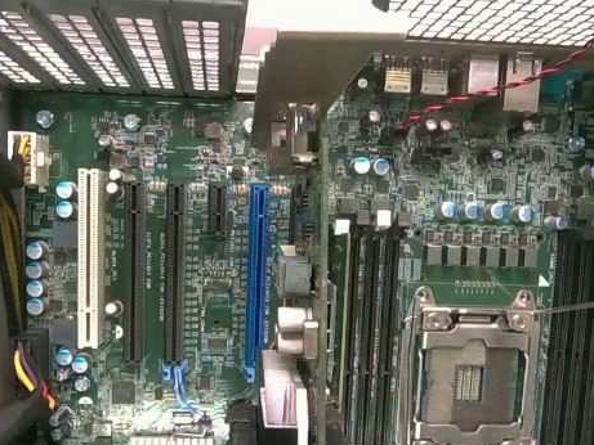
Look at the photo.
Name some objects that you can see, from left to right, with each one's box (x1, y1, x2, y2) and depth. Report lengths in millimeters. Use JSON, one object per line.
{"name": "cylindrical capacitor", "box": [24, 260, 50, 279], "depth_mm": 243}
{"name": "cylindrical capacitor", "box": [26, 241, 49, 260], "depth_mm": 243}
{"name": "cylindrical capacitor", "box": [26, 279, 49, 298], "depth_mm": 244}
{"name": "cylindrical capacitor", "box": [26, 297, 49, 316], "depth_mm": 244}
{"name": "cylindrical capacitor", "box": [55, 181, 76, 199], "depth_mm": 242}
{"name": "cylindrical capacitor", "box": [55, 201, 76, 220], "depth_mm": 242}
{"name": "cylindrical capacitor", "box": [55, 346, 73, 367], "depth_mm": 248}
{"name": "cylindrical capacitor", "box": [71, 352, 91, 374], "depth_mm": 249}
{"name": "white expansion slot", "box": [77, 168, 106, 349], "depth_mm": 236}
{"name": "black expansion slot", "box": [124, 181, 147, 363], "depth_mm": 249}
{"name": "black memory slot", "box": [164, 184, 187, 364], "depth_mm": 252}
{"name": "blue expansion slot", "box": [244, 184, 269, 383], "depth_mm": 247}
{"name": "cylindrical capacitor", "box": [350, 157, 371, 175], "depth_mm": 250}
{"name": "cylindrical capacitor", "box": [372, 158, 390, 176], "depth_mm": 251}
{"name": "cylindrical capacitor", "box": [436, 201, 457, 220], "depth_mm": 254}
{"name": "cylindrical capacitor", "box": [510, 204, 535, 224], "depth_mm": 256}
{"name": "cylindrical capacitor", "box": [544, 216, 570, 230], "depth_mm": 261}

